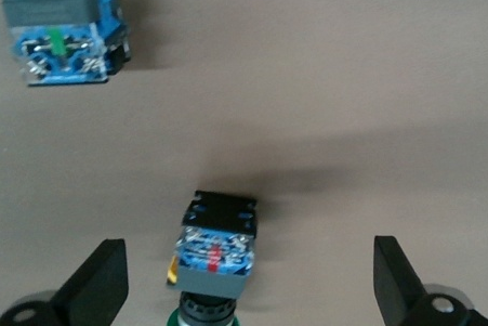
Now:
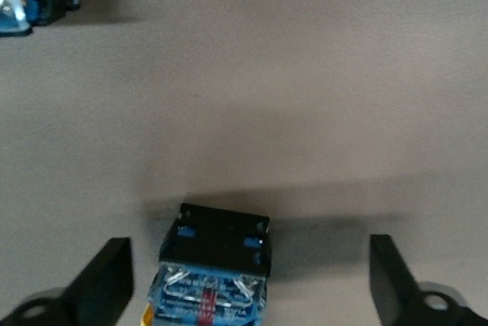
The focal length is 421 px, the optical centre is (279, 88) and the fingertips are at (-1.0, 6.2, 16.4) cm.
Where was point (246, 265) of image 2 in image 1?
[240, 228]
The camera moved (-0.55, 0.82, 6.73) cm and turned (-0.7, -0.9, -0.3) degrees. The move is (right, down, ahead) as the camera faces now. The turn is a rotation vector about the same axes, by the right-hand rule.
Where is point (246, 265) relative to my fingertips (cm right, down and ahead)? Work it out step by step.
In image 1: (240, 228)
Lens distortion: small
Corrected for the turn = (240, 228) rotated by (0.7, 0.9, 0.3) degrees = (246, 222)
Disparity in y = 222 − 265 = -43 px
Pixels from centre = 222 − 88 = 134 px
Depth = (focal length × move down − pixels from centre × move ahead) / disparity = (421 × 0.82 − 134 × 6.73) / (-43) = (345.22 − 901.82) / (-43) = -556.6 / (-43) = 12.9 cm
Right of the camera = (x − centre x) × depth / focal length = (246 − 279) × 12.9 / 421 = -1.0 cm
Down from the camera = (y − centre y) × depth / focal length = (265 − 88) × 12.9 / 421 = 5.4 cm
From the fingertips = (right, down, depth) − fingertips = (-1.0, 5.4, 12.9) − (-1.0, 6.2, 16.4) = (0.0, -0.8, -3.5) cm
Would closing now pinch that exact spot? maybe
